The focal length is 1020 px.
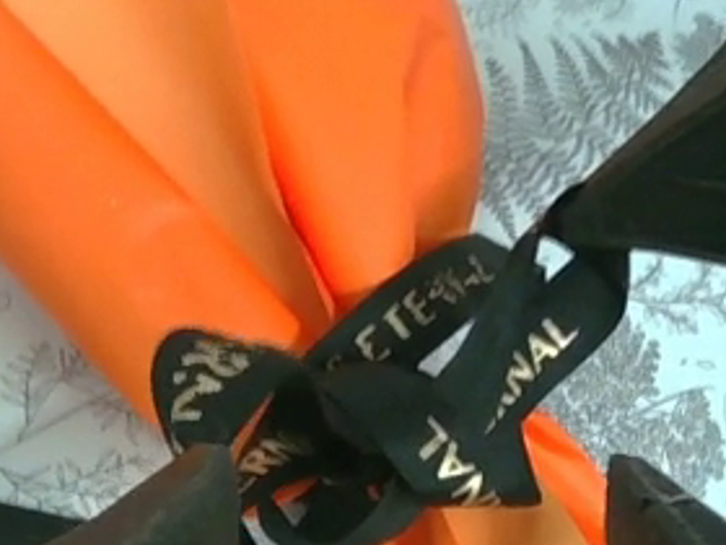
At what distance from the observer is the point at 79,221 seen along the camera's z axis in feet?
0.914

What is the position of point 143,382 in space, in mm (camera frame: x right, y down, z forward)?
(-59, 30, 278)

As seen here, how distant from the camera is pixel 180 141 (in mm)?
297

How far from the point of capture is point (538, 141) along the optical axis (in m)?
0.444

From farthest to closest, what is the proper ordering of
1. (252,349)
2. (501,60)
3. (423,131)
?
(501,60)
(423,131)
(252,349)

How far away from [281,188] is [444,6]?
90mm

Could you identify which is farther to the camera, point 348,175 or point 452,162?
point 452,162

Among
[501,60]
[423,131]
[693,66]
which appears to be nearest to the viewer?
[423,131]

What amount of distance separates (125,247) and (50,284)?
2.2 cm

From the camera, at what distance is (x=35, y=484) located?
0.313 metres

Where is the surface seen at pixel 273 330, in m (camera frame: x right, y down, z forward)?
(-0.025, 0.017, 0.289)

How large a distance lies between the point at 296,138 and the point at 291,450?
91mm

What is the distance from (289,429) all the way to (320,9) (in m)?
0.127

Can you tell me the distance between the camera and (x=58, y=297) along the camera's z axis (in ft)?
0.912

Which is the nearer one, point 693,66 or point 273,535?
point 273,535

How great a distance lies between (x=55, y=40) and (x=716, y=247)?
19.6cm

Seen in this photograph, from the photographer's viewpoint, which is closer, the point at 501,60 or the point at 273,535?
the point at 273,535

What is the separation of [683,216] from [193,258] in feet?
0.448

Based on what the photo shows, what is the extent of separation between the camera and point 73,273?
0.276 meters

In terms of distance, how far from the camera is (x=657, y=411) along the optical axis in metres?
0.404

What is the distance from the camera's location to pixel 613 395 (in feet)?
1.310

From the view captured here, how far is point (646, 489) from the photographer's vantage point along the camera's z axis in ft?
0.399

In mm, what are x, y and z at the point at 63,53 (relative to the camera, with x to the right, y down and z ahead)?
(-85, -62, 297)
